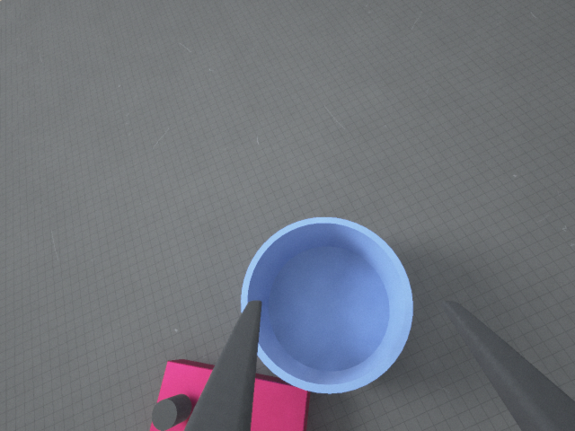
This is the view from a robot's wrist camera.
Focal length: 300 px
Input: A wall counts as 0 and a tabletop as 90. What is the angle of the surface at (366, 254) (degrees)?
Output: 3
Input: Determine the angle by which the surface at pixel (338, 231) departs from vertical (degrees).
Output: 3
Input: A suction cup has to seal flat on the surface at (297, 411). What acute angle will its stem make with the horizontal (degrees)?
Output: 90
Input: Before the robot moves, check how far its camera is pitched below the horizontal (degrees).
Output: 66
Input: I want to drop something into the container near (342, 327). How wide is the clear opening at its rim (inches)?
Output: 4
